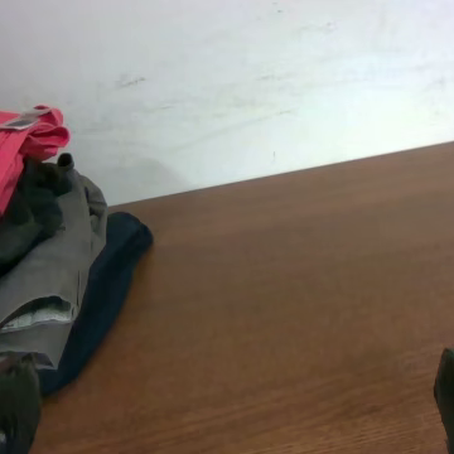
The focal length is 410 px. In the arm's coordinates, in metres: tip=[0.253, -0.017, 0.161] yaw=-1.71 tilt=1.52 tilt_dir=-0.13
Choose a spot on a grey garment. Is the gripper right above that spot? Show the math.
Grey garment: pixel (51, 275)
Spot straight below the gripper: below the picture
Gap right in the picture ≈ -0.158 m
Gap up in the picture ≈ 0.191 m
Picture right, in the arm's axes = (cos(yaw), sin(yaw)) = (cos(-1.71), sin(-1.71)) = (-0.139, -0.990)
Picture up, in the arm's axes = (-sin(yaw), cos(yaw)) = (0.990, -0.139)
Move = gap right × picture right + gap up × picture up = -0.158 × (-0.139, -0.990) + 0.191 × (0.990, -0.139) = (0.211, 0.130) m
Goal = tip + move = (0.253, -0.017) + (0.211, 0.130) = (0.464, 0.113) m
Length of the move = √(0.211² + 0.130²) = 0.248 m
Lined up (within 0.02 m)? 0.248 ≥ 0.02, so no
